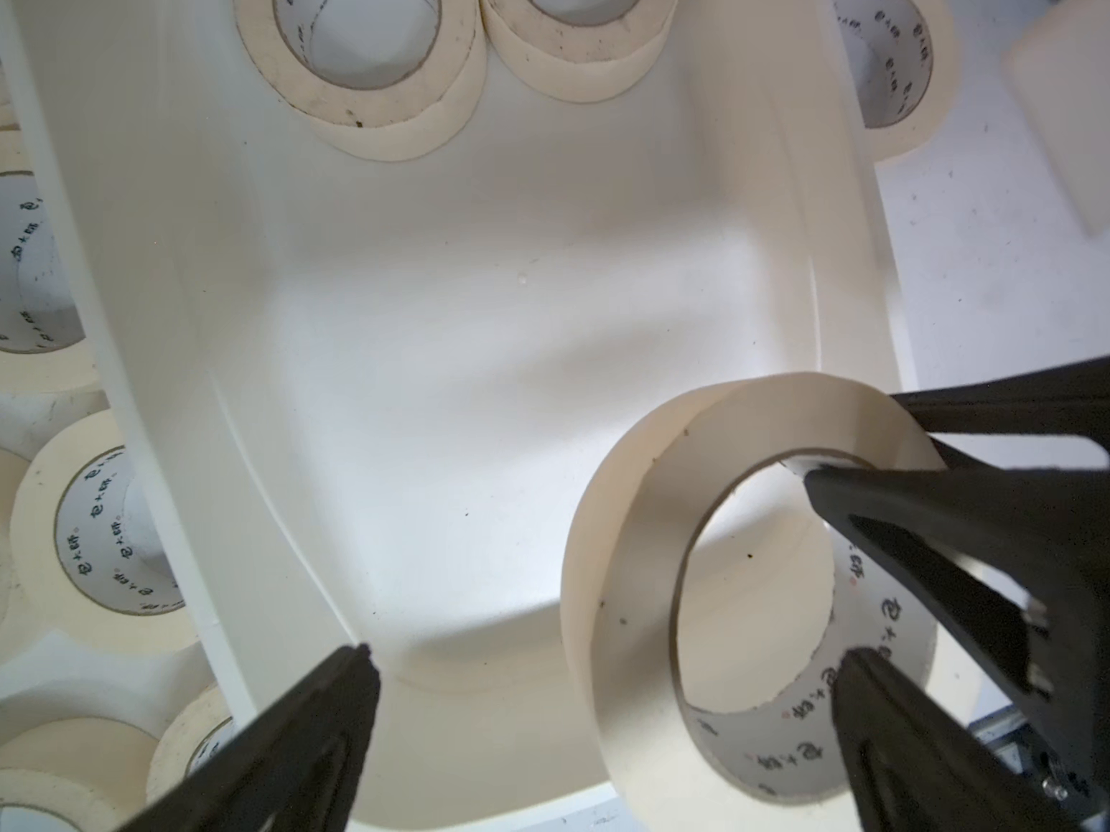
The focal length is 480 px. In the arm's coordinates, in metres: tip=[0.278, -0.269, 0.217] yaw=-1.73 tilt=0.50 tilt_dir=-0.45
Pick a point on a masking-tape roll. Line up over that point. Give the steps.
Masking-tape roll: pixel (94, 570)
Spot straight below the gripper: (598, 641)
Error right in the image ≈ -0.233 m
Error up in the image ≈ -0.028 m (as if seen from straight overhead; perspective puts the point's pixel above the landing spot)
Image right, in the arm's axes = (cos(yaw), sin(yaw)) = (cos(-1.73), sin(-1.73)) = (-0.159, -0.987)
Image up, in the arm's axes = (-sin(yaw), cos(yaw)) = (0.987, -0.159)
Move = error right × image right + error up × image up = -0.233 × (-0.159, -0.987) + (-0.028) × (0.987, -0.159) = (0.009, 0.234) m
New position = tip + move = (0.278, -0.269) + (0.009, 0.234) = (0.287, -0.035) m
Length of the move = √(0.009² + 0.234²) = 0.234 m
Already lined up (within 0.02 m)? 0.234 ≥ 0.02, so no
